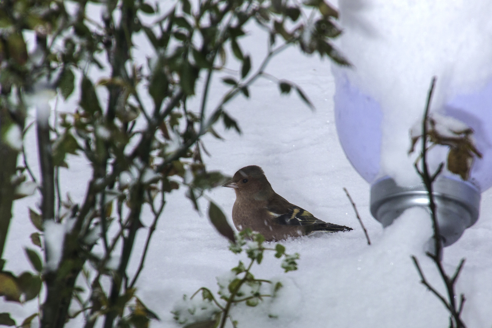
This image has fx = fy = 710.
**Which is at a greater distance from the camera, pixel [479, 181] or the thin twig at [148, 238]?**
pixel [479, 181]

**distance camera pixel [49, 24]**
57.8 centimetres

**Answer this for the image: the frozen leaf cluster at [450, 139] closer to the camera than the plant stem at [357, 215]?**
yes

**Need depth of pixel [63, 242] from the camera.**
60.4 centimetres

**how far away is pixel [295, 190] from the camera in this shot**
113.3 centimetres

